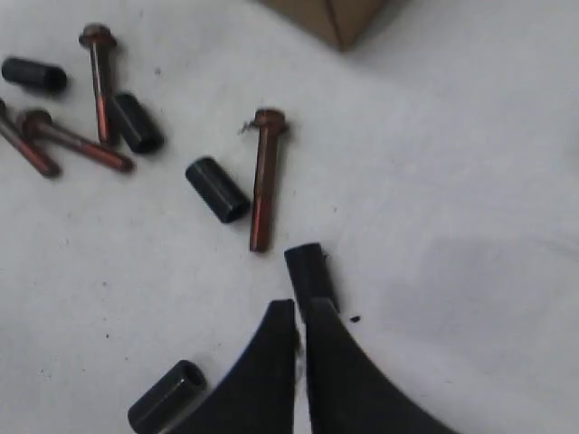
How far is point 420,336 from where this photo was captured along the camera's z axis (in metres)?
0.203

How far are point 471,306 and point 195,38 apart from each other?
207 millimetres

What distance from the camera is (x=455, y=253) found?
0.207m

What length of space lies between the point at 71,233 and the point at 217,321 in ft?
0.333

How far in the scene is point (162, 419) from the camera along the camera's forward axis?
0.208 metres

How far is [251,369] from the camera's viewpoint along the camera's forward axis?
0.078m

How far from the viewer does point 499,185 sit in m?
0.208

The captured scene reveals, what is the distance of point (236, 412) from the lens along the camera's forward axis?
65 millimetres

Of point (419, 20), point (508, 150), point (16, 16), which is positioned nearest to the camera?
point (508, 150)

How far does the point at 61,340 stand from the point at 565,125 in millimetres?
279

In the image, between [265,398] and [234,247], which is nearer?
[265,398]

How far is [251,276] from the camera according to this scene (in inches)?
8.89

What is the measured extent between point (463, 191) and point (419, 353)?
7.8cm

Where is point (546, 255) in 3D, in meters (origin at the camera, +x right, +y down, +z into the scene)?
(0.112, 0.025, 0.198)

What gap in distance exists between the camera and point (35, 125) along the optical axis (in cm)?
26.1

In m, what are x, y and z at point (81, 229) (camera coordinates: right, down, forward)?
(-0.120, 0.018, 0.253)

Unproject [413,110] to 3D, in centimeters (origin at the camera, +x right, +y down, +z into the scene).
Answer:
(6.1, -4.4, 22.4)

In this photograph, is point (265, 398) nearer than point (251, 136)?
Yes

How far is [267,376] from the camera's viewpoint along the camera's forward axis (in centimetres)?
7.6

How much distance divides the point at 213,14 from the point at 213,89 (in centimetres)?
4.8

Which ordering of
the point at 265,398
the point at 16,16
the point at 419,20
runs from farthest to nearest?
the point at 16,16, the point at 419,20, the point at 265,398

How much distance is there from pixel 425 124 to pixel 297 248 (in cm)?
8.9

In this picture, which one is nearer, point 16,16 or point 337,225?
point 337,225
